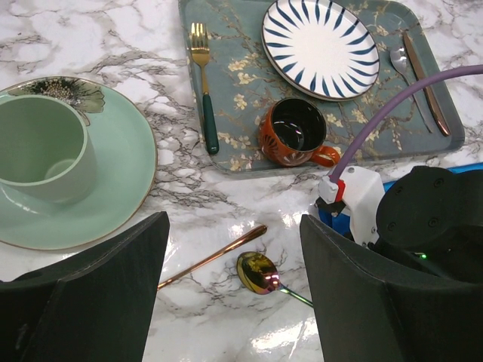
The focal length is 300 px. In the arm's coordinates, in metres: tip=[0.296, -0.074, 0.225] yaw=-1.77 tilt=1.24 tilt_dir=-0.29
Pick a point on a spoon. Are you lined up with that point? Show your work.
Spoon: pixel (257, 271)
Going straight down, the gripper lands at: (191, 261)
Gap right in the picture ≈ 0.068 m
Gap up in the picture ≈ -0.012 m
Picture right, in the arm's axes = (cos(yaw), sin(yaw)) = (cos(-1.77), sin(-1.77)) = (-0.198, -0.980)
Picture up, in the arm's axes = (-sin(yaw), cos(yaw)) = (0.980, -0.198)
Move = gap right · picture right + gap up · picture up = 0.068 · (-0.198, -0.980) + (-0.012) · (0.980, -0.198) = (-0.025, -0.064) m
Goal = tip + move = (0.296, -0.074) + (-0.025, -0.064) = (0.271, -0.138) m
Distance to move = √((-0.025)² + (-0.064)²) = 0.069 m
Lined up (within 0.02 m)? 0.069 ≥ 0.02, so no
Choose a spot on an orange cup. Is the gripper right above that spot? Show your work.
Orange cup: pixel (292, 127)
Going straight down, the gripper lands at: (191, 261)
Gap right in the picture ≈ 0.122 m
Gap up in the picture ≈ 0.175 m
Picture right, in the arm's axes = (cos(yaw), sin(yaw)) = (cos(-1.77), sin(-1.77)) = (-0.198, -0.980)
Picture up, in the arm's axes = (-sin(yaw), cos(yaw)) = (0.980, -0.198)
Move = gap right · picture right + gap up · picture up = 0.122 · (-0.198, -0.980) + 0.175 · (0.980, -0.198) = (0.147, -0.154) m
Goal = tip + move = (0.296, -0.074) + (0.147, -0.154) = (0.443, -0.228) m
Distance to move = √(0.147² + (-0.154)²) = 0.213 m
Lined up (within 0.02 m)? 0.213 ≥ 0.02, so no
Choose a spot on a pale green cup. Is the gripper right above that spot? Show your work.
Pale green cup: pixel (47, 157)
Going straight down, the gripper lands at: (191, 261)
Gap right in the picture ≈ -0.158 m
Gap up in the picture ≈ 0.099 m
Picture right, in the arm's axes = (cos(yaw), sin(yaw)) = (cos(-1.77), sin(-1.77)) = (-0.198, -0.980)
Picture up, in the arm's axes = (-sin(yaw), cos(yaw)) = (0.980, -0.198)
Move = gap right · picture right + gap up · picture up = -0.158 · (-0.198, -0.980) + 0.099 · (0.980, -0.198) = (0.128, 0.135) m
Goal = tip + move = (0.296, -0.074) + (0.128, 0.135) = (0.424, 0.061) m
Distance to move = √(0.128² + 0.135²) = 0.186 m
Lined up (within 0.02 m)? 0.186 ≥ 0.02, so no
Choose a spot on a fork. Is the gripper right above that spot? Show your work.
Fork: pixel (200, 49)
Going straight down, the gripper lands at: (191, 261)
Gap right in the picture ≈ -0.007 m, ignoring height (the point only appears right of the landing spot because of the viewpoint)
Gap up in the picture ≈ 0.287 m
Picture right, in the arm's axes = (cos(yaw), sin(yaw)) = (cos(-1.77), sin(-1.77)) = (-0.198, -0.980)
Picture up, in the arm's axes = (-sin(yaw), cos(yaw)) = (0.980, -0.198)
Move = gap right · picture right + gap up · picture up = -0.007 · (-0.198, -0.980) + 0.287 · (0.980, -0.198) = (0.283, -0.050) m
Goal = tip + move = (0.296, -0.074) + (0.283, -0.050) = (0.579, -0.124) m
Distance to move = √(0.283² + (-0.050)²) = 0.287 m
Lined up (within 0.02 m)? 0.287 ≥ 0.02, so no
